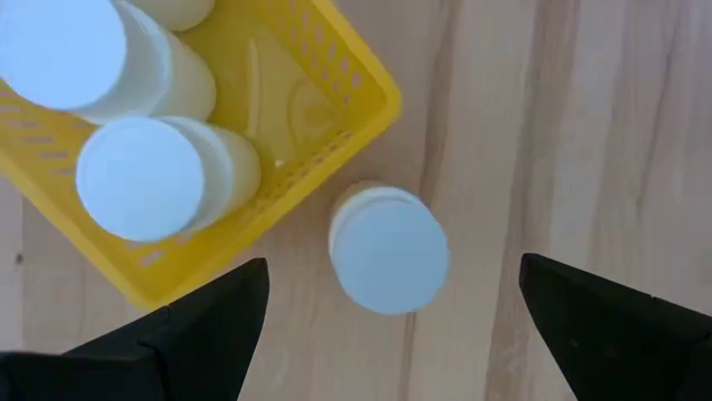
> left/right + up/down from the gripper's centerline to the basket at (325, 103)
Measure in millimeters.
left 27 mm, up 42 mm
> What forward advance puts the fingertips level with the basket at (325, 103)? Measure in millimeters.
89 mm
